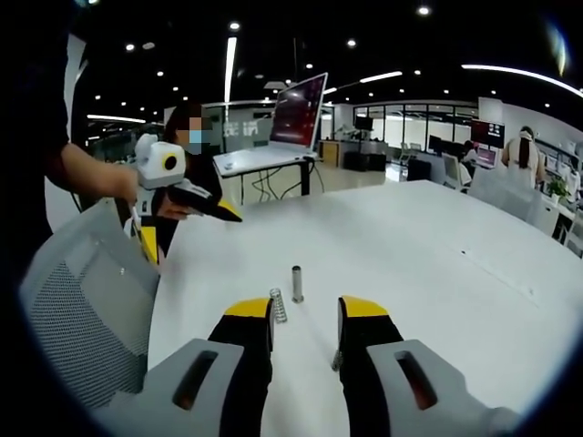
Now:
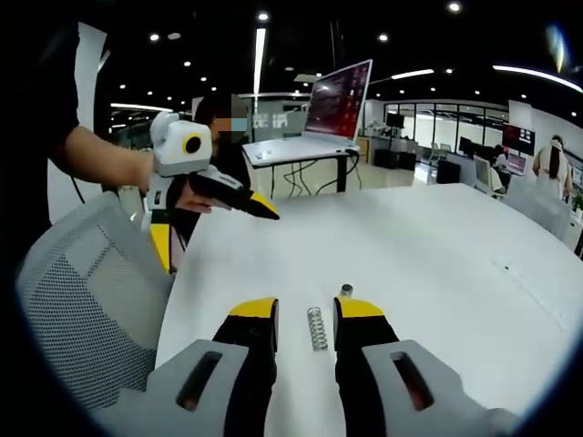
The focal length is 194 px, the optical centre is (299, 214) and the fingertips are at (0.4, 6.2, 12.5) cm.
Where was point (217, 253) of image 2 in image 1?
[196, 257]
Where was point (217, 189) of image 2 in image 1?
[191, 199]
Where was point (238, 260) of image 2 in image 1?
[214, 261]
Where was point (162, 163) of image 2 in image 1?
[147, 178]
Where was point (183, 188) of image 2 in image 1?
[163, 199]
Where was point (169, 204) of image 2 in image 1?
[154, 212]
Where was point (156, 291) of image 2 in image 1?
[143, 293]
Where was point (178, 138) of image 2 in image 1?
[159, 157]
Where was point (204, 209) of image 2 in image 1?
[181, 217]
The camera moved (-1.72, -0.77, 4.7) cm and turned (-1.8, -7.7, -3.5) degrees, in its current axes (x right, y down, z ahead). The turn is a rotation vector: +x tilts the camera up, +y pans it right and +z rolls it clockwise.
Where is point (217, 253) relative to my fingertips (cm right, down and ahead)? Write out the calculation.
Same point in image 1: (196, 257)
Lens distortion: too large to triangulate
Depth by eye ≈ 32.3 cm
Right of the camera ≈ -14.8 cm
Down from the camera ≈ 7.1 cm
From the fingertips = (right, down, depth) − fingertips = (-14.8, 7.1, 32.3) − (0.4, 6.2, 12.5) = (-15.2, 0.9, 19.8) cm
Between the fingers? no
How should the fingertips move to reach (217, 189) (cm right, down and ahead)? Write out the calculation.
Same point in image 1: (191, 199)
Lens distortion: too large to triangulate
Depth by eye ≈ 24.8 cm
Right of the camera ≈ -11.3 cm
Down from the camera ≈ -3.4 cm
From the fingertips = (right, down, depth) − fingertips = (-11.3, -3.4, 24.8) − (0.4, 6.2, 12.5) = (-11.7, -9.6, 12.3) cm
Between the fingers? no
